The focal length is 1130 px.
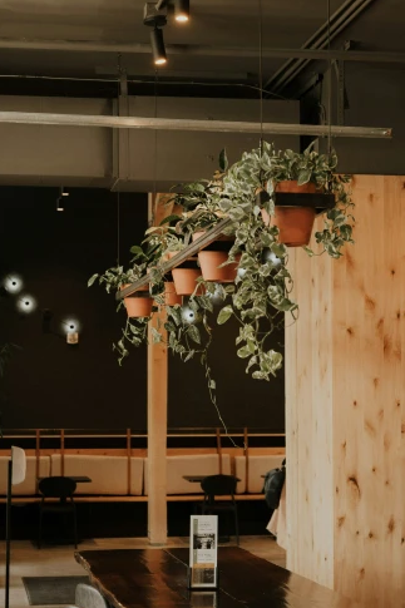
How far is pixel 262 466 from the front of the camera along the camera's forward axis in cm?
1369

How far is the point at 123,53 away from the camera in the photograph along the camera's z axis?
22.9ft

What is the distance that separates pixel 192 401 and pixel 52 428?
1.81 meters

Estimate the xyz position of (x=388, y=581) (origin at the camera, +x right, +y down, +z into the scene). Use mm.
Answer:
(1098, 1639, 6709)

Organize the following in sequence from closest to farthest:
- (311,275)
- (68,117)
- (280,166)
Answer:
(280,166) → (68,117) → (311,275)

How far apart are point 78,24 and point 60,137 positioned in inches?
37.5

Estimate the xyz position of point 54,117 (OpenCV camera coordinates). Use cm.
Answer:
(-75, -95, 575)

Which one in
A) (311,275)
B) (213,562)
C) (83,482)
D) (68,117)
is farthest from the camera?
(83,482)

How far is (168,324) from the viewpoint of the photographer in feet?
20.8

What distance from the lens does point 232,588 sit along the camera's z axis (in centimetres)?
492

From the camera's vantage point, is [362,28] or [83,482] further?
[83,482]

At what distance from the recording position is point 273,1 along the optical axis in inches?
241

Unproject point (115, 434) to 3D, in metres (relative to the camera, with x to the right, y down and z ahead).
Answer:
(-1.08, 1.63, 14.11)

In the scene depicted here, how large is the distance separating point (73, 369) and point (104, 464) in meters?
1.41

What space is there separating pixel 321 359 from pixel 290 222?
10.3 ft

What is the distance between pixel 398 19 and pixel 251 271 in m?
2.71

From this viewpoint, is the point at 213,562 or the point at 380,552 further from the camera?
the point at 380,552

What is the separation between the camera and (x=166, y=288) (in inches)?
240

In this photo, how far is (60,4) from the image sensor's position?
6143 millimetres

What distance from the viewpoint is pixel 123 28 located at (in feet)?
21.7

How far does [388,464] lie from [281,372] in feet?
26.1

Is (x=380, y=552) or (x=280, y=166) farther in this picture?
(x=380, y=552)

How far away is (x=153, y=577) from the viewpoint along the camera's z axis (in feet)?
17.2
